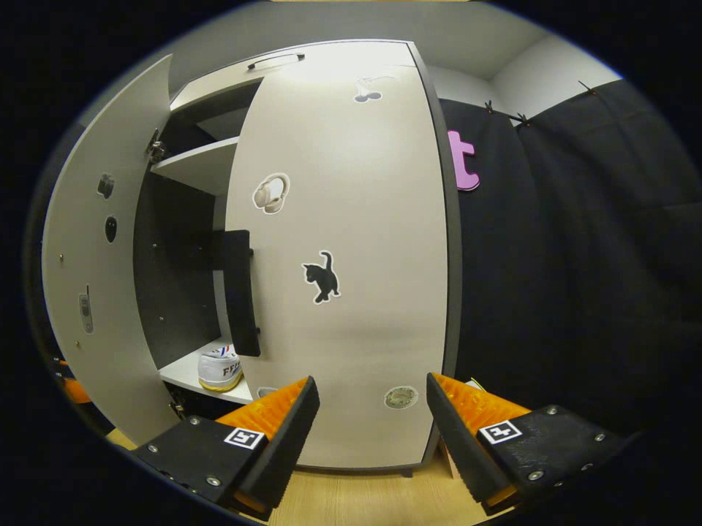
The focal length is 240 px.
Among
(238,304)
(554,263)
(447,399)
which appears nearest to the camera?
(447,399)

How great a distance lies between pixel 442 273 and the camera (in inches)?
9.55

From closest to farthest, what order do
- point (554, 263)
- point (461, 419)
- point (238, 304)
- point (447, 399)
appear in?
point (461, 419) → point (447, 399) → point (238, 304) → point (554, 263)

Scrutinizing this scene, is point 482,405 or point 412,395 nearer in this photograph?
point 482,405

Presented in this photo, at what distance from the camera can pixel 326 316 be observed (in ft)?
0.807

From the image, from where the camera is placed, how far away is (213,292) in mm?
670

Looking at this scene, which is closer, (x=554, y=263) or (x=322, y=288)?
(x=322, y=288)

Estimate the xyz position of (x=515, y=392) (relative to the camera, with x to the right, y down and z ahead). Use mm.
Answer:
(772, 704, 734)

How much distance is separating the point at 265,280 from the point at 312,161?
0.161 metres

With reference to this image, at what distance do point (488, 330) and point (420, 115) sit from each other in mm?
892

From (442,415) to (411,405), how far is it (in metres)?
0.200

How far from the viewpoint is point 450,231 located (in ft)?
0.792

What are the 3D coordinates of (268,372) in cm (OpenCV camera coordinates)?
(-10.7, 15.6, 25.0)

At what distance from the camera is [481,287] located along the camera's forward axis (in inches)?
31.01

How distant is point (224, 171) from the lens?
0.434 metres

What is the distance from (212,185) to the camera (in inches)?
19.99

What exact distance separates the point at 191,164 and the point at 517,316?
122.0 centimetres

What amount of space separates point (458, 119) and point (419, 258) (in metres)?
1.007

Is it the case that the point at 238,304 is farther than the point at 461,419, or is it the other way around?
the point at 238,304

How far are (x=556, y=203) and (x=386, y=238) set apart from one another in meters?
0.948

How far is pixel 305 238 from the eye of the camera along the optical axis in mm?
244

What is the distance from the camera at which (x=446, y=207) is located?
0.242 metres

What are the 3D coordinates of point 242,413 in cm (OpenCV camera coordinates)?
(-5.6, 8.4, 8.4)
